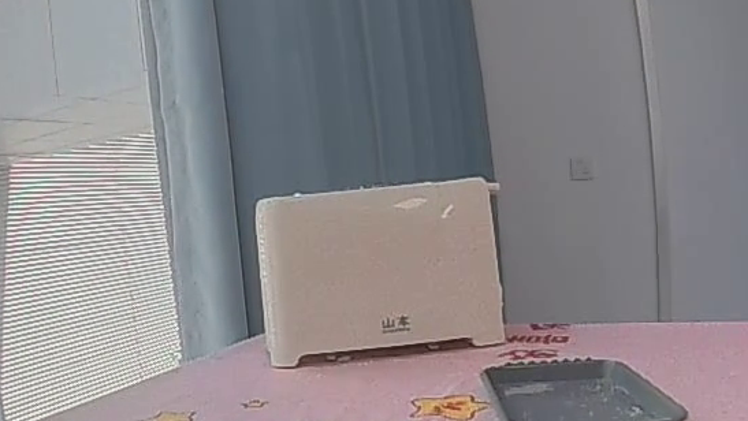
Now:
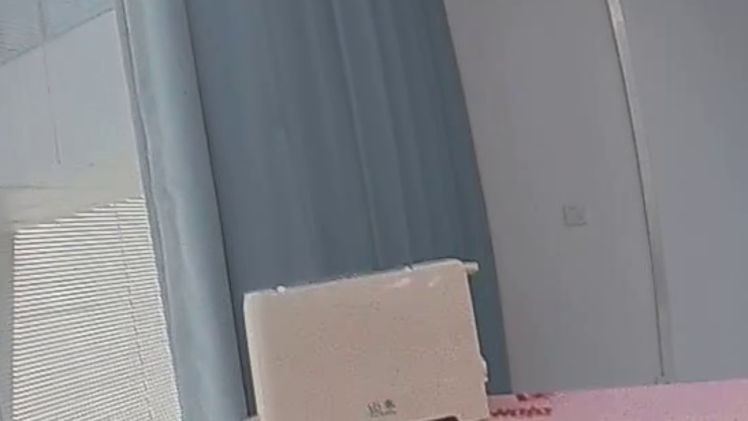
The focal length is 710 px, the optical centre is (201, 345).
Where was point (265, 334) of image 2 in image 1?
[279, 241]
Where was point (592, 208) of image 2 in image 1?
[600, 163]
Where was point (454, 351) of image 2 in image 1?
[473, 272]
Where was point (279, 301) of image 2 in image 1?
[295, 207]
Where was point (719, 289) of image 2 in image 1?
[723, 253]
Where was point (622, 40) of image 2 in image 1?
out of view
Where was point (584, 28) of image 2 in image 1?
out of view
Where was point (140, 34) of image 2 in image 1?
out of view
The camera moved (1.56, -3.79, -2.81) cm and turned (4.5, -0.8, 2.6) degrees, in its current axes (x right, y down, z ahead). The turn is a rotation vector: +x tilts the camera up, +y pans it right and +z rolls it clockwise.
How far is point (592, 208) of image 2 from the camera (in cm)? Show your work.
Match in image 1: (600, 163)
Lens distortion: too large to triangulate
Depth ≈ 236.7 cm
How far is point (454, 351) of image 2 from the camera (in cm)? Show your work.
Match in image 1: (473, 272)
Lens distortion: too large to triangulate
Depth ≈ 67.7 cm
